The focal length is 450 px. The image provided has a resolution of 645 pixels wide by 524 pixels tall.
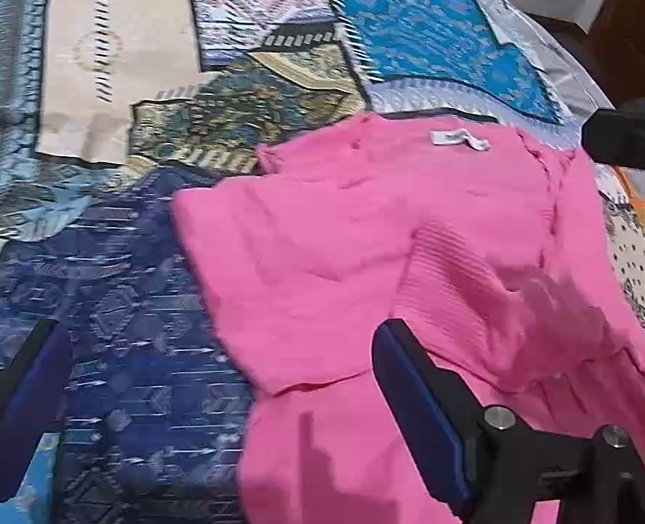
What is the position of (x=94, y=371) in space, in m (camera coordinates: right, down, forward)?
(-0.116, 0.061, 0.209)

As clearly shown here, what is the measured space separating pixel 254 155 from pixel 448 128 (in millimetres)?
159

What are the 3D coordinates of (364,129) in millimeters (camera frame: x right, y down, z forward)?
(35, -101, 337)

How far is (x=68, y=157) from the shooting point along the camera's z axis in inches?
13.02

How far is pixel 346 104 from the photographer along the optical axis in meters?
0.36

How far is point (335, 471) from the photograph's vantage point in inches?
7.51

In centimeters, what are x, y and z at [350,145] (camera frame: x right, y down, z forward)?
(2.2, -8.5, 32.7)

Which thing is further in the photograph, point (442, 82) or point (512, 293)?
point (442, 82)

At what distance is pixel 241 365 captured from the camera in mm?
207

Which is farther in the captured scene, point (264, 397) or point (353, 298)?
point (353, 298)

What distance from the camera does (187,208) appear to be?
24.1 cm

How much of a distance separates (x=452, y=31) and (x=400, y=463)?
1.659 feet

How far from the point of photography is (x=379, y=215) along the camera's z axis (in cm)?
25.7

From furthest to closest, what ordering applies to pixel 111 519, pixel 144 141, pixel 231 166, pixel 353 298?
1. pixel 144 141
2. pixel 231 166
3. pixel 353 298
4. pixel 111 519

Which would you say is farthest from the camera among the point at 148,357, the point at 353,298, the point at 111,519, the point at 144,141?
the point at 144,141

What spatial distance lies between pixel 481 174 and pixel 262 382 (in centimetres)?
22.0

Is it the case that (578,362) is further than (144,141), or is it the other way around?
(144,141)

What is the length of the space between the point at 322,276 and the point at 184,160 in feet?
0.44

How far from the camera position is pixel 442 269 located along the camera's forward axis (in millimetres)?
247

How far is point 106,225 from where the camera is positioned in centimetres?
26.0

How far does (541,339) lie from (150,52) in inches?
16.92

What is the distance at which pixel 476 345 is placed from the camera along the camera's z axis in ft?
0.75

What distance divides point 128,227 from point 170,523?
18.1 cm
